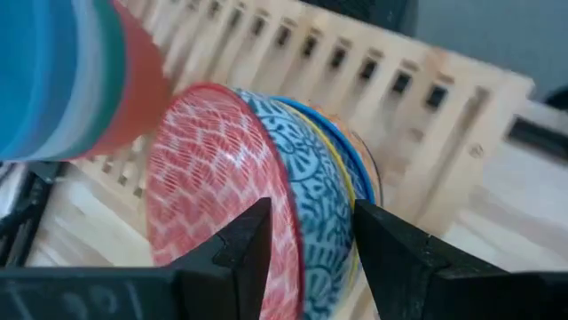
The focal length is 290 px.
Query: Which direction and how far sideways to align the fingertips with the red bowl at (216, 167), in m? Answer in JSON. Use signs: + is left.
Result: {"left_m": 0.044}
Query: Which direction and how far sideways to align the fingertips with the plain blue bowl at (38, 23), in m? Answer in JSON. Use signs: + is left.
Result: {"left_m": 0.152}
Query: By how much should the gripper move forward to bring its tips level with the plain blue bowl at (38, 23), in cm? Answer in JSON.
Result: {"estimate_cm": 8.3}
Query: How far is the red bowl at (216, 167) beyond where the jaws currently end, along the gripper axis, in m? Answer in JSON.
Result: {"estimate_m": 0.026}
